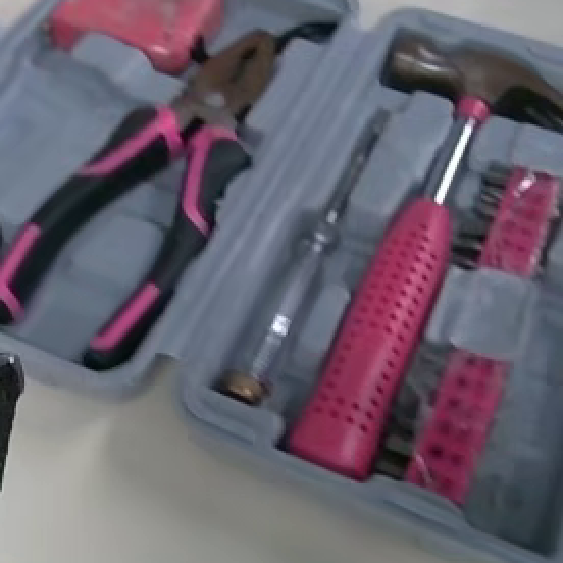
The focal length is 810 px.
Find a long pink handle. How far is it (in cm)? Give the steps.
Location: (335, 433)
Endpoints: (344, 321), (414, 348)
Size in the image = sqrt((414 - 344)^2 + (348 - 321)^2) = 75 px
Physical size ≈ 2.2 cm
Depth = focal length * physical size / size in the image = 810 * 2.2 / 75 = 23.8 cm
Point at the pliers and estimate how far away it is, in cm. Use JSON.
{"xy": [194, 127], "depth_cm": 28.9}
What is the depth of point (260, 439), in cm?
22.0
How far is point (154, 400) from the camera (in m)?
0.243
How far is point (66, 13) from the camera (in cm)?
31.7
